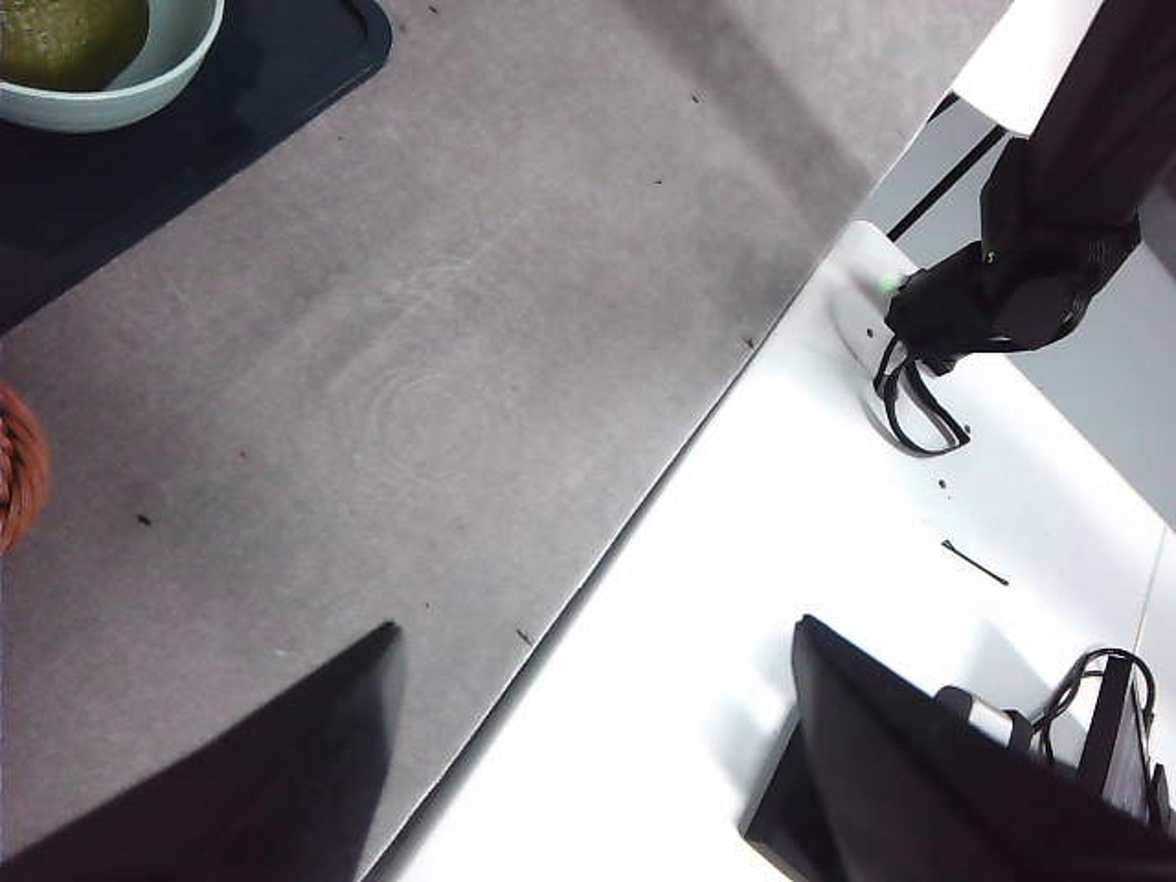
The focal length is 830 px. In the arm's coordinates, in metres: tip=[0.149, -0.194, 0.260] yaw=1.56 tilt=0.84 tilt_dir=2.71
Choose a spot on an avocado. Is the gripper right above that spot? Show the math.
Avocado: pixel (59, 45)
Spot straight below the gripper: (354, 734)
Gap right in the image ≈ -0.144 m
Gap up in the image ≈ 0.242 m
Image right, in the arm's axes = (cos(yaw), sin(yaw)) = (cos(1.56), sin(1.56)) = (0.011, 1.000)
Image up, in the arm's axes = (-sin(yaw), cos(yaw)) = (-1.000, 0.011)
Move = gap right · image right + gap up · image up = -0.144 · (0.011, 1.000) + 0.242 · (-1.000, 0.011) = (-0.244, -0.141) m
Target = tip + move = (0.149, -0.194) + (-0.244, -0.141) = (-0.095, -0.335) m
Length of the move = √((-0.244)² + (-0.141)²) = 0.282 m
Lined up (within 0.02 m)? 0.282 ≥ 0.02, so no
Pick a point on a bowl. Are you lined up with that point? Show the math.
Bowl: pixel (39, 111)
Spot straight below the gripper: (354, 734)
Gap right in the image ≈ -0.144 m
Gap up in the image ≈ 0.213 m
Image right, in the arm's axes = (cos(yaw), sin(yaw)) = (cos(1.56), sin(1.56)) = (0.011, 1.000)
Image up, in the arm's axes = (-sin(yaw), cos(yaw)) = (-1.000, 0.011)
Move = gap right · image right + gap up · image up = -0.144 · (0.011, 1.000) + 0.213 · (-1.000, 0.011) = (-0.215, -0.142) m
Target = tip + move = (0.149, -0.194) + (-0.215, -0.142) = (-0.066, -0.336) m
Length of the move = √((-0.215)² + (-0.142)²) = 0.258 m
Lined up (within 0.02 m)? 0.258 ≥ 0.02, so no
